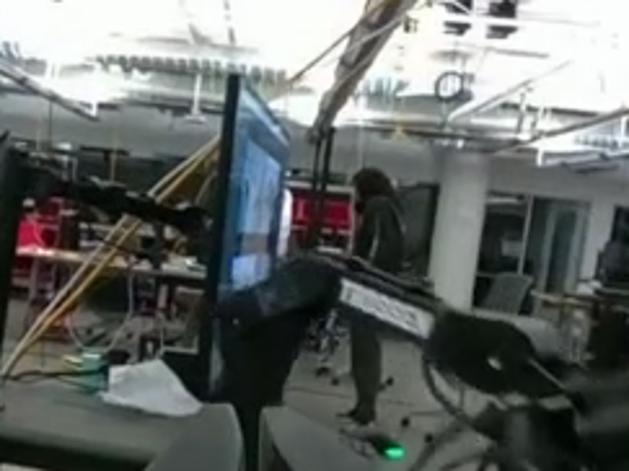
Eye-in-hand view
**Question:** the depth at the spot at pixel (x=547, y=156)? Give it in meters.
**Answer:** 5.33 m.

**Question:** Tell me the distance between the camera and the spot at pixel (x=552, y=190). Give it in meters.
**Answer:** 5.39 m.

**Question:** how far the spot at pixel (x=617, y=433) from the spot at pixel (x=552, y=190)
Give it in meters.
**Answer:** 5.00 m.

